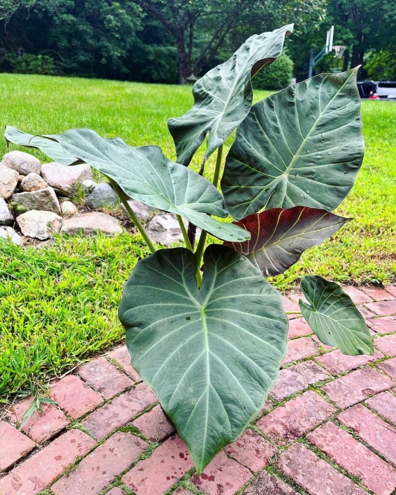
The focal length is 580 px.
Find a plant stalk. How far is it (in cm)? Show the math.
Location: (132, 215)
Opposite edges: (106, 176), (154, 252)
Apparent size = sqrt((154 - 106)^2 + (252 - 176)^2) = 90 px
Real size: about 21.7 cm
Distance from the camera = focal length * real size / apparent size = 580 * 21.7 / 90 = 139.8 cm
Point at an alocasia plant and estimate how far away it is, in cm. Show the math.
Location: (272, 229)
Opposite edges: (199, 472), (272, 32)
Apparent size = sqrt((272 - 199)^2 + (472 - 32)^2) = 446 px
Real size: about 102.1 cm
Distance from the camera = focal length * real size / apparent size = 580 * 102.1 / 446 = 132.8 cm
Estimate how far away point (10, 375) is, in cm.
163.0
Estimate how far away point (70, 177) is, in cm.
269.9
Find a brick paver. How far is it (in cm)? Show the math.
Location: (105, 377)
Opposite edges: (81, 366), (127, 387)
Apparent size = sqrt((127 - 81)^2 + (387 - 366)^2) = 51 px
Real size: about 14.7 cm
Distance from the camera = focal length * real size / apparent size = 580 * 14.7 / 51 = 167.2 cm
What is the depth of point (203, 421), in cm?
106.5
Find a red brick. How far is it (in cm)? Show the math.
Location: (295, 417)
Opposite edges: (264, 431), (328, 403)
Apparent size = sqrt((328 - 264)^2 + (431 - 403)^2) = 70 px
Real size: about 19.0 cm
Distance from the camera = focal length * real size / apparent size = 580 * 19.0 / 70 = 157.4 cm
